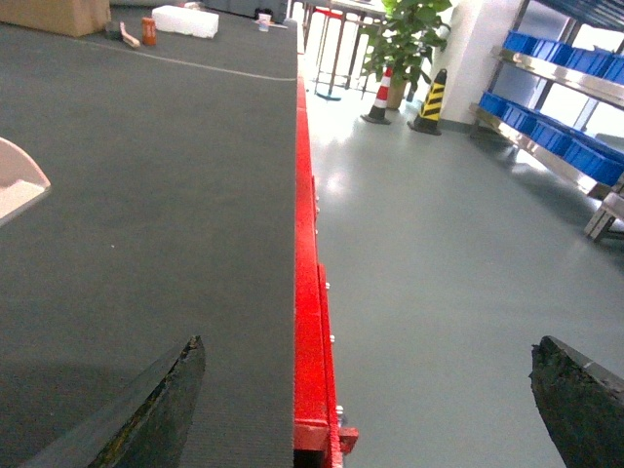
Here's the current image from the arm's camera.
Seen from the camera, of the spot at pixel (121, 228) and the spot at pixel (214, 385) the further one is the spot at pixel (121, 228).
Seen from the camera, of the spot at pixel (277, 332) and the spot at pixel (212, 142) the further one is the spot at pixel (212, 142).
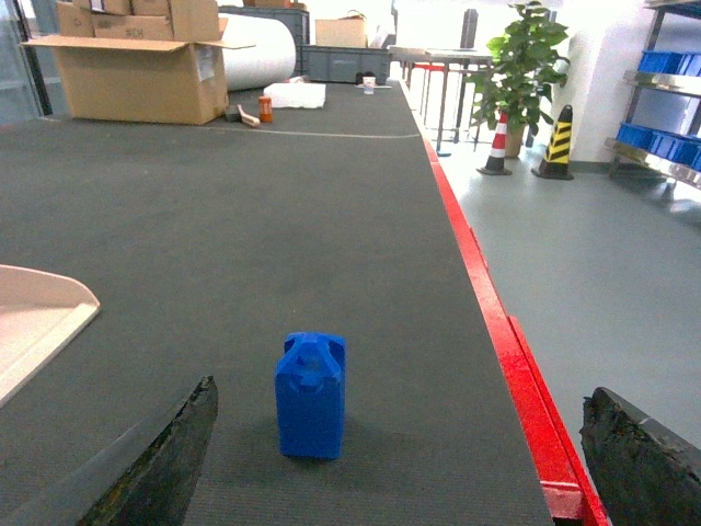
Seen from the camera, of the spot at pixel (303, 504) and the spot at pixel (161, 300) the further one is the spot at pixel (161, 300).
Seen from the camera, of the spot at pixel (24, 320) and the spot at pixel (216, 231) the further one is the spot at pixel (216, 231).
